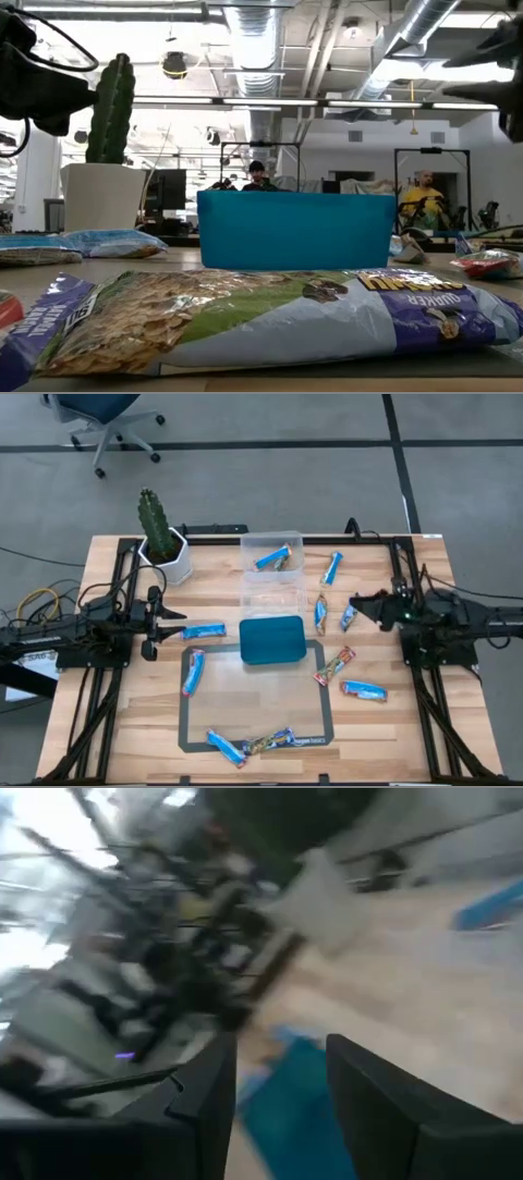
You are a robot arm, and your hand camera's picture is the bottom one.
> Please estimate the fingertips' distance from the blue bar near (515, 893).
35.0 centimetres
